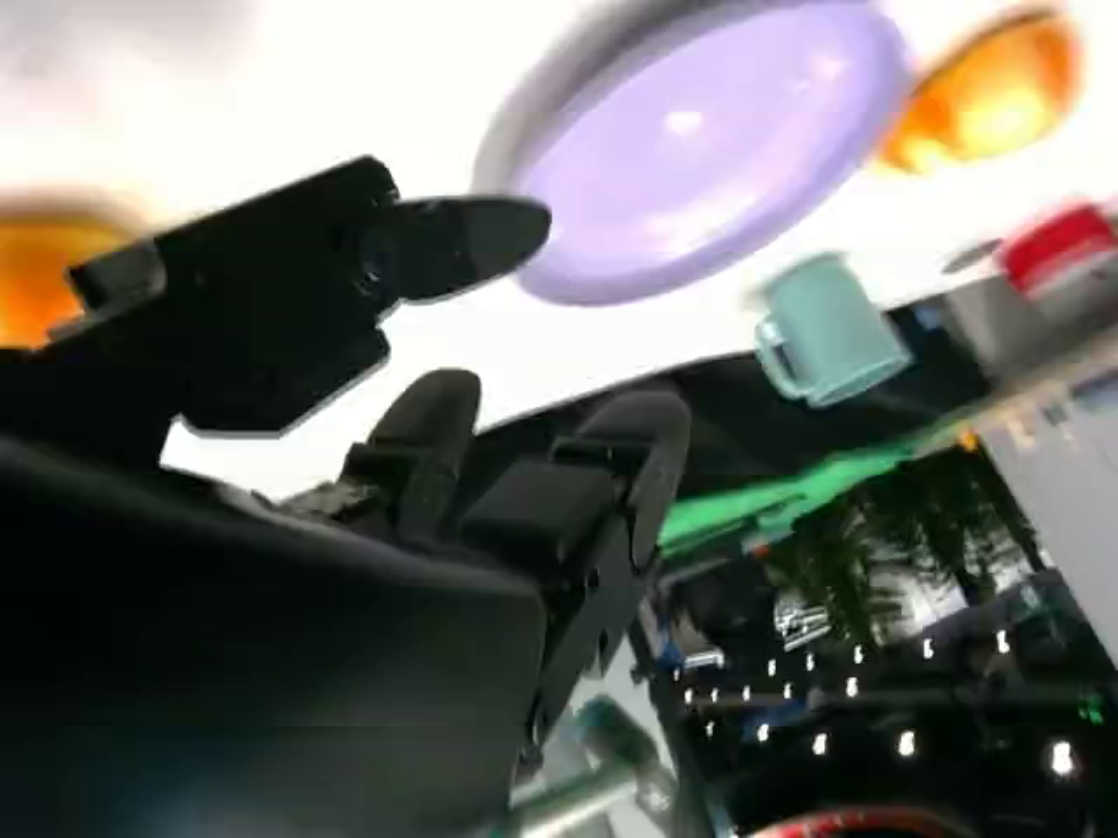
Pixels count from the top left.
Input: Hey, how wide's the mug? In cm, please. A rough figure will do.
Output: approximately 9 cm
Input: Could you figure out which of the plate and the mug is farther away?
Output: the mug
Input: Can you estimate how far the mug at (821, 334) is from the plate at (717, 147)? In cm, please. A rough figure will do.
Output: approximately 23 cm
